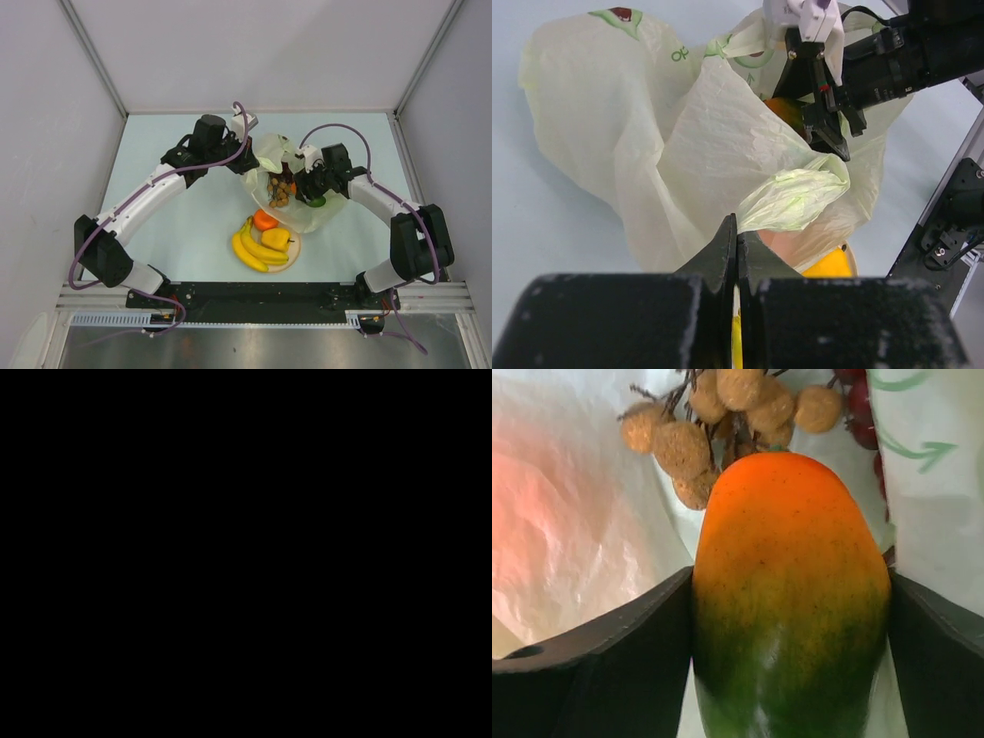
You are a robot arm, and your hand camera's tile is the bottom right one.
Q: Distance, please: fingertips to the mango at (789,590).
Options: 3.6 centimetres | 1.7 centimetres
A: 3.6 centimetres
